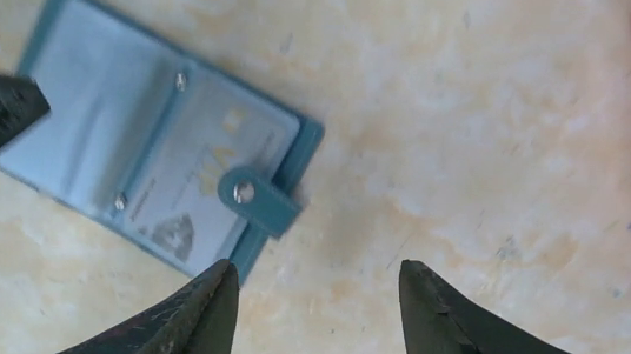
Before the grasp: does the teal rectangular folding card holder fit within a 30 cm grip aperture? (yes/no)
Yes
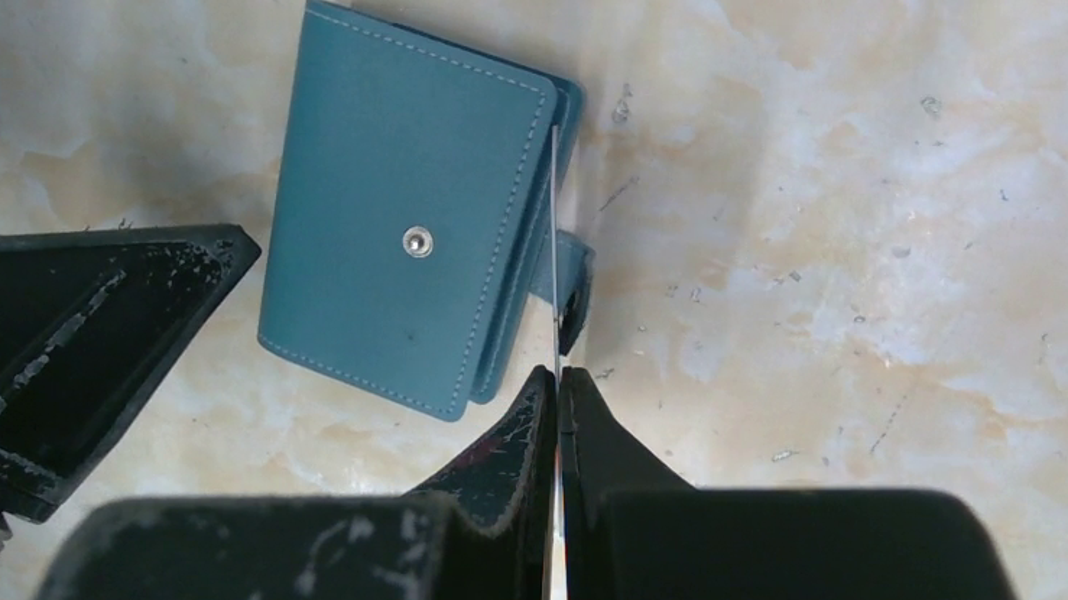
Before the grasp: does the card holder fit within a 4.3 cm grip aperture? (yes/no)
No
